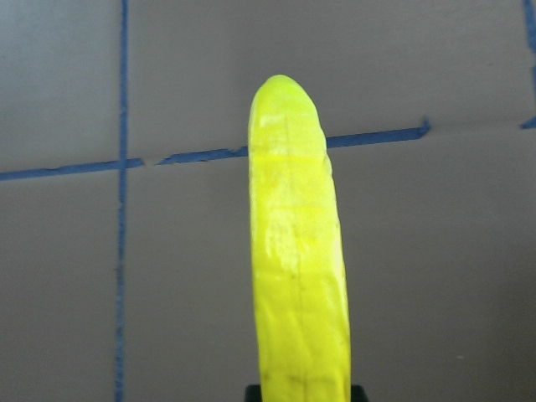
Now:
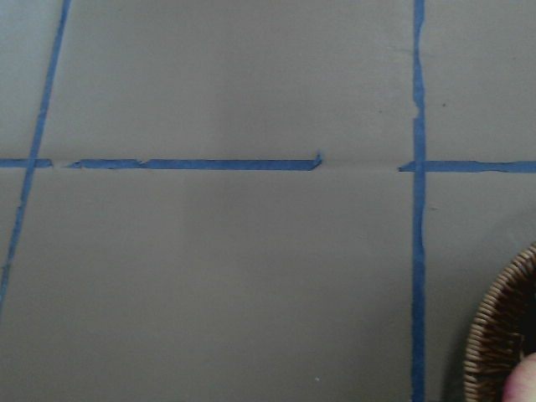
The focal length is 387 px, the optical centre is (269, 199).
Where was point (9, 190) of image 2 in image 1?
[106, 193]
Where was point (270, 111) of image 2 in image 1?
[364, 80]
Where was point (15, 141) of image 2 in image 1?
[102, 145]
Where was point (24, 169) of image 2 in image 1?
[117, 171]
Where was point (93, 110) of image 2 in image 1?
[174, 103]
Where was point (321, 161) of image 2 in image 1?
[429, 127]
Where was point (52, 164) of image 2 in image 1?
[143, 163]
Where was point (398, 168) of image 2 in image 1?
[520, 126]
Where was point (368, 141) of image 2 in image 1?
[480, 99]
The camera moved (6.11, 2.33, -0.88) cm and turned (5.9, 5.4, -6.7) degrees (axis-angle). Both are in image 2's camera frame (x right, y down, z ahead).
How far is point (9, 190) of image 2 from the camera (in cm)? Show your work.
In image 1: (106, 193)
Lens distortion: small
Corrected for the turn = (106, 193) rotated by (-5.9, -5.4, 6.7) degrees = (61, 211)
Shift in x = 61 - 9 = 52 px
Pixels from centre = 61 - 269 = -208 px
Depth = (focal length · move right - pixels from centre · move ahead) / shift = (387 · 6.11 - (-208) · (-0.88)) / 52 = (2364.57 - 183.04) / 52 = 2181.53 / 52 = 42.0 cm
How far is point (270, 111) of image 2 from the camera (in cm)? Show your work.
In image 1: (364, 80)
Lens distortion: small
Corrected for the turn = (364, 80) rotated by (-5.9, -5.4, 6.7) degrees = (335, 133)
Shift in x = 335 - 270 = 65 px
Pixels from centre = 335 - 269 = 66 px
Depth = (focal length · move right - pixels from centre · move ahead) / shift = (387 · 6.11 - 66 · (-0.88)) / 65 = (2364.57 - (-58.08)) / 65 = 2422.65 / 65 = 37.3 cm
